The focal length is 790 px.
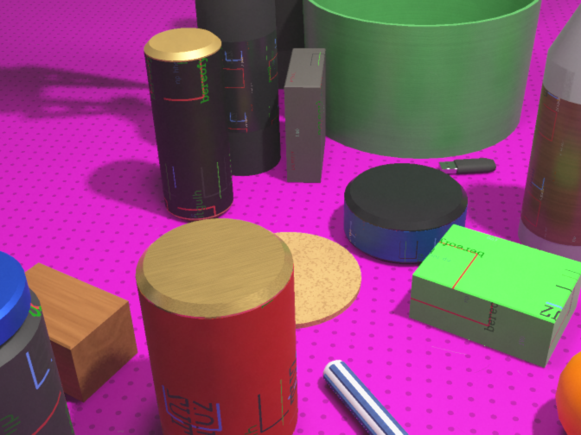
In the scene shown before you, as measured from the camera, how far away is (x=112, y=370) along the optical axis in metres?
0.45

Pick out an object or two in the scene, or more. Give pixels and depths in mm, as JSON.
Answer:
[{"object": "box", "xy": [305, 115], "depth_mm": 594}, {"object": "can", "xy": [402, 211], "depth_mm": 528}]

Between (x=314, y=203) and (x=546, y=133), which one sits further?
(x=314, y=203)

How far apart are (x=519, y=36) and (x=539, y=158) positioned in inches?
6.05

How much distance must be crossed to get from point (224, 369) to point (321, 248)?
20.6cm

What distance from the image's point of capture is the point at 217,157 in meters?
0.56

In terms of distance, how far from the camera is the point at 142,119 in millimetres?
731

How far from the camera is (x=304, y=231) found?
0.57 meters

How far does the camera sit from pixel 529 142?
672 mm

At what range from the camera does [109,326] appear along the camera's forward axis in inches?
17.23

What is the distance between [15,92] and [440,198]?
0.47 metres

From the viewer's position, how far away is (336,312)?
0.49 meters

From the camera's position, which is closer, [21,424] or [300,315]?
[21,424]

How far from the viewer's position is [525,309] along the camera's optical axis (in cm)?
44.3

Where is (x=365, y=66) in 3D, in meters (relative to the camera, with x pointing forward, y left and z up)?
(0.622, -0.059, 0.119)

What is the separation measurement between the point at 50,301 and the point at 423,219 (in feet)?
0.79

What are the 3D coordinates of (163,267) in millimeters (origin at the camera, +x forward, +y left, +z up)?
(360, 58, -23)

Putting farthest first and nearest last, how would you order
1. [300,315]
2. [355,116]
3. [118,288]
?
[355,116] → [118,288] → [300,315]
